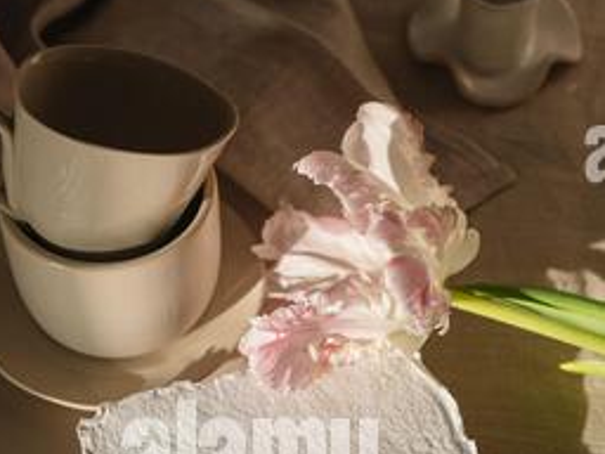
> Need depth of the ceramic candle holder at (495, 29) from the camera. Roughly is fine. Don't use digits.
Nine hundred forty-nine millimetres
